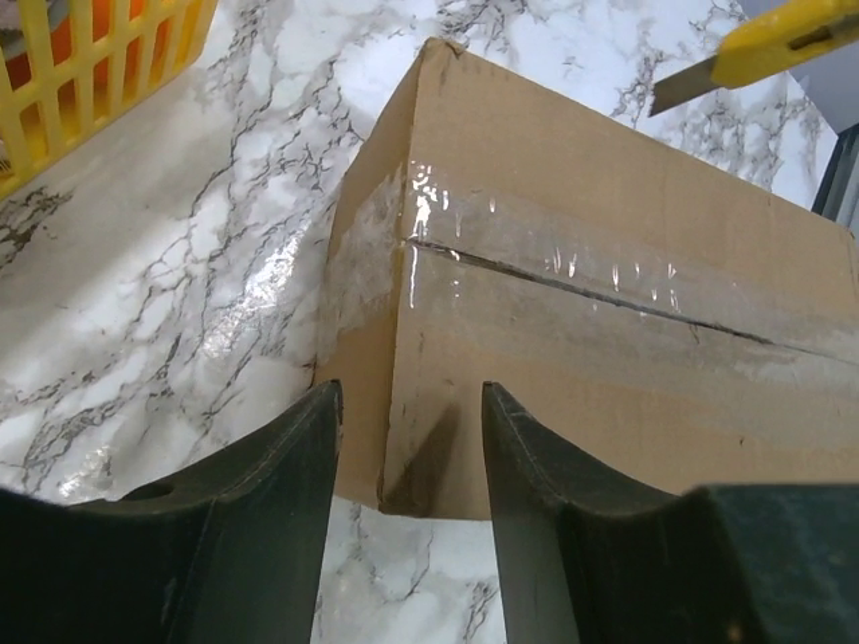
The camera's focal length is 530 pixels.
(1) If a vertical line through the gripper splits the frame and I delete the piece lacking the yellow utility knife @ (803, 30), is it the left or right piece that gets deleted?
A) right
B) left
Solution: B)
(2) To separate the yellow utility knife @ (803, 30) from the gripper, is it good advice to move the yellow utility knife @ (803, 30) toward the camera image's right?
A) no
B) yes
Solution: B)
